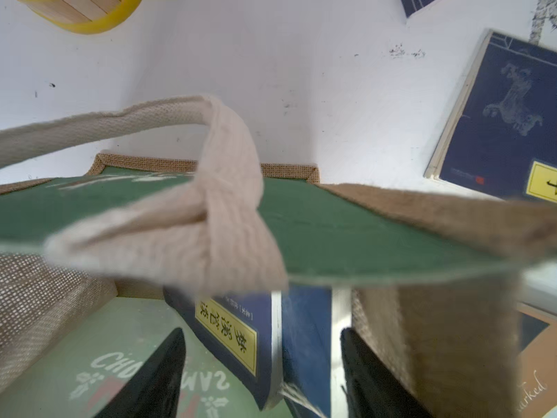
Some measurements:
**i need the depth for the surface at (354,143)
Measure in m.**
0.249 m.

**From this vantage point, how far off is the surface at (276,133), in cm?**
25.0 cm.

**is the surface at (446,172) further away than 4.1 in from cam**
Yes.

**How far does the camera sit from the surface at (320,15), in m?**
0.230 m.

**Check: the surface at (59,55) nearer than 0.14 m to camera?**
No.

